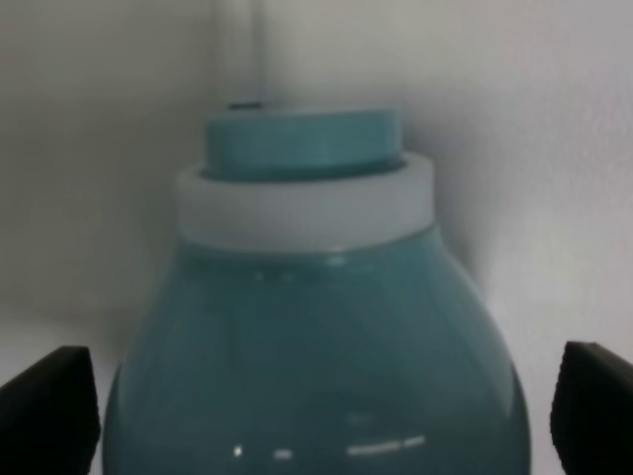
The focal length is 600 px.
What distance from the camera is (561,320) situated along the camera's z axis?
156 millimetres

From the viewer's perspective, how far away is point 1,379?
0.15 m

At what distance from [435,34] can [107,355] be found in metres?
0.11

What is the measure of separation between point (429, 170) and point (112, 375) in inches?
3.68

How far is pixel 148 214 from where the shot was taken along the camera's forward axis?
14.4 centimetres

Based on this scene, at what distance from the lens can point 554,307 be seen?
0.509ft

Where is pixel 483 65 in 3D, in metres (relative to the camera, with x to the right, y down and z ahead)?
(0.038, -0.040, 0.140)

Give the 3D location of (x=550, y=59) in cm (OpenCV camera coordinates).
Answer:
(5.4, -4.1, 14.1)

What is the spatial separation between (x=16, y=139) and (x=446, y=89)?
0.10 meters

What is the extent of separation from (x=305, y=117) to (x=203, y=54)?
1.04 inches

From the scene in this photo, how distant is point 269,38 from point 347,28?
0.02m

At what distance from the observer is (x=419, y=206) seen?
0.470 feet

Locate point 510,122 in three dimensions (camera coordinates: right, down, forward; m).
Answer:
(0.045, -0.027, 0.143)

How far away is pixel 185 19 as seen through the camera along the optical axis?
0.439 feet

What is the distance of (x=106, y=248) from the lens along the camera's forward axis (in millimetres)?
145

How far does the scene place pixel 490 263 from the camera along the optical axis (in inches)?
5.96

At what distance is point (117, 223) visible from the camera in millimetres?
144

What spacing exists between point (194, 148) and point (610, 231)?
104mm
